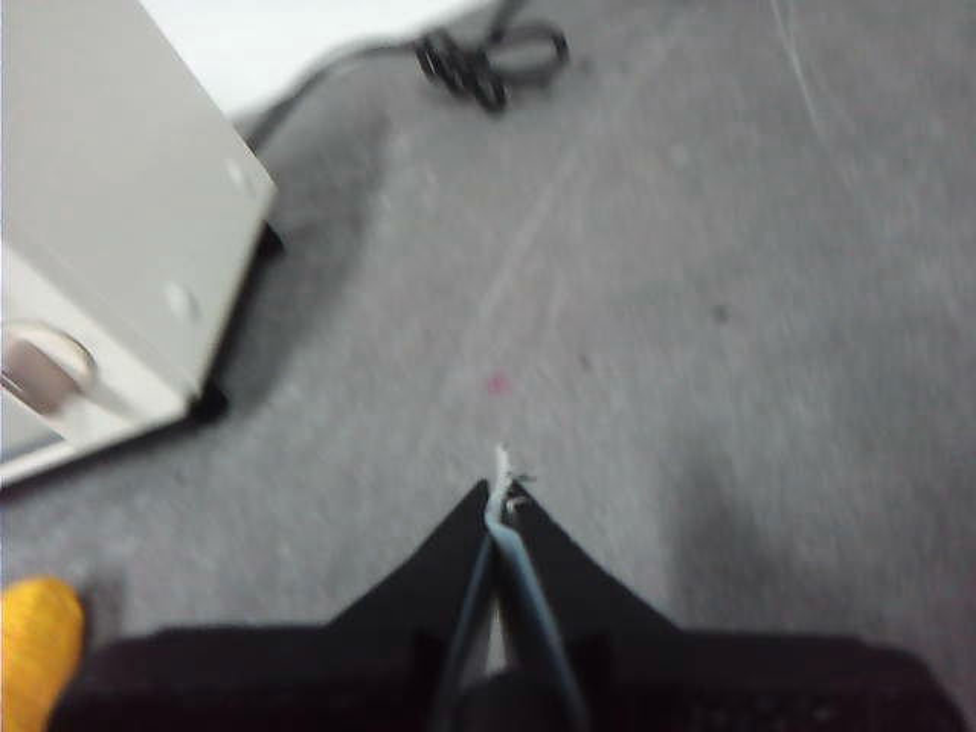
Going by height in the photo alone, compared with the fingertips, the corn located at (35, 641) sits lower.
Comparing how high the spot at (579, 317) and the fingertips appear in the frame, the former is higher.
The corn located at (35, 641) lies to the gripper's left.
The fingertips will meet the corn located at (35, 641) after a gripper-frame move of 16.6 cm left, 10.9 cm down and 7.8 cm forward.
